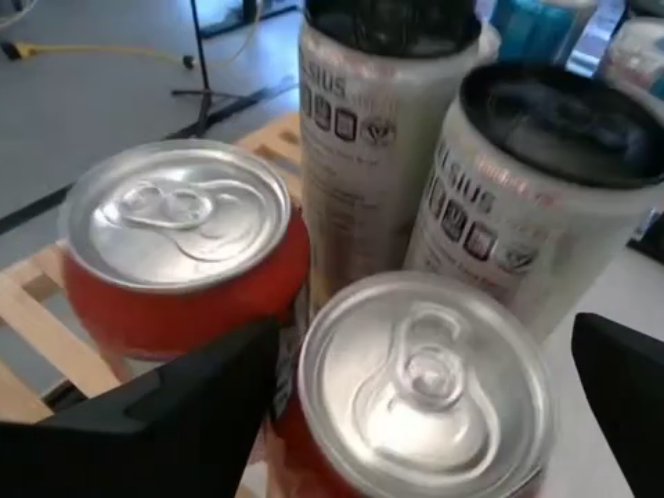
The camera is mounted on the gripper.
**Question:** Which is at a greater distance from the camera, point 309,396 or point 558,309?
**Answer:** point 558,309

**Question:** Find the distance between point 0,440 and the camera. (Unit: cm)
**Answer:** 4.2

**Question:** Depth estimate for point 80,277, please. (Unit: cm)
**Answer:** 10.9

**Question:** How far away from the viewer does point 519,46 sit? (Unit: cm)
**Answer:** 23.5

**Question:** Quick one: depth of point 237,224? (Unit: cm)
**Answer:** 11.7

